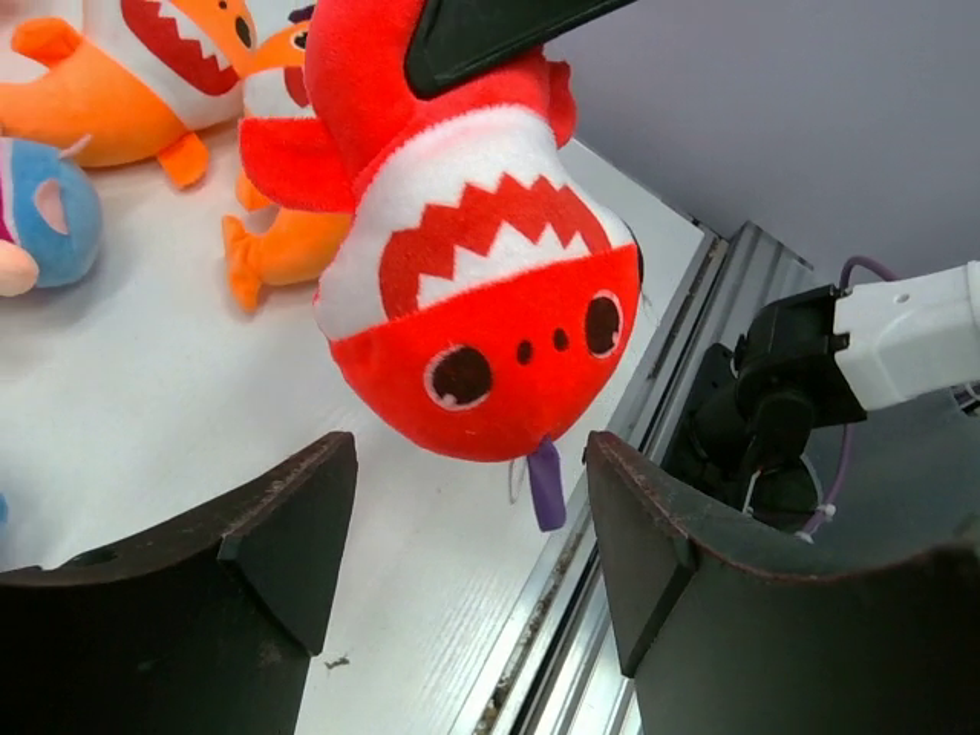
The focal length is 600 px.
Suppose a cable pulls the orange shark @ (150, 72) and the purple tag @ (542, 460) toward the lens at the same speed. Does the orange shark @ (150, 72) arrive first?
no
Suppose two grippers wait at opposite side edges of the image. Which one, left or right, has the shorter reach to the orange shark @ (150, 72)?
left
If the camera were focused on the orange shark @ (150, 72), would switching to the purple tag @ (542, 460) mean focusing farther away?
no
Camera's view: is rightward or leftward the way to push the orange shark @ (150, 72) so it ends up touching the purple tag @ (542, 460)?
rightward
